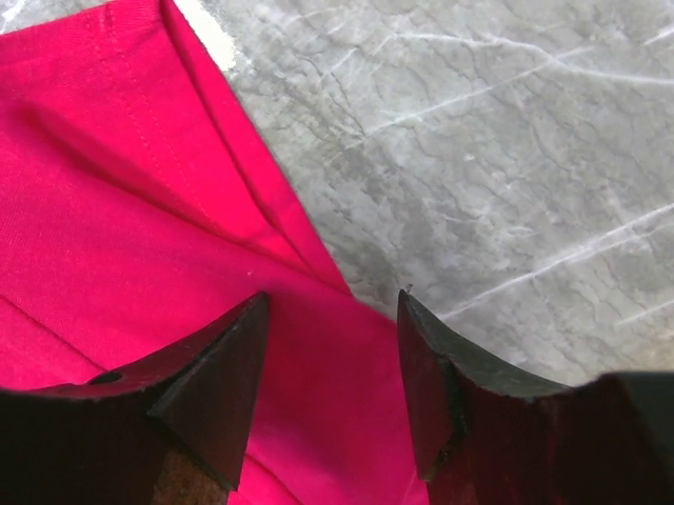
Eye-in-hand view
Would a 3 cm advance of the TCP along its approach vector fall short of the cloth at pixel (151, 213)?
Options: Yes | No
No
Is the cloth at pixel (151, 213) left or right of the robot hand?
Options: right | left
left
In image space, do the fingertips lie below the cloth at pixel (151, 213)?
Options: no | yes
yes
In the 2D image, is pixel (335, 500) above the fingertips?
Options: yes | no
no
